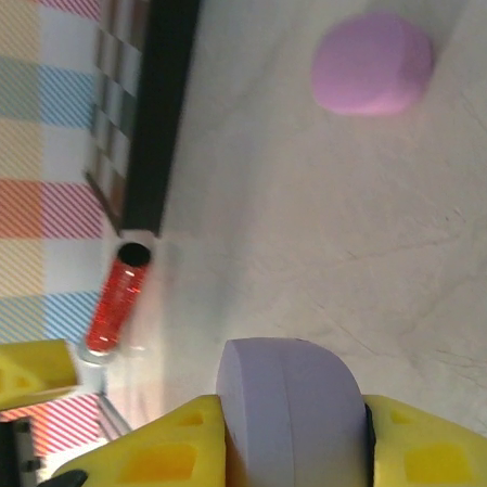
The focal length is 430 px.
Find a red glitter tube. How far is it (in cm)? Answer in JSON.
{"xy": [128, 270], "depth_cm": 46.2}
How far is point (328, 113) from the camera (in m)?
0.240
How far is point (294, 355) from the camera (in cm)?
8.7
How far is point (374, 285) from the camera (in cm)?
21.7
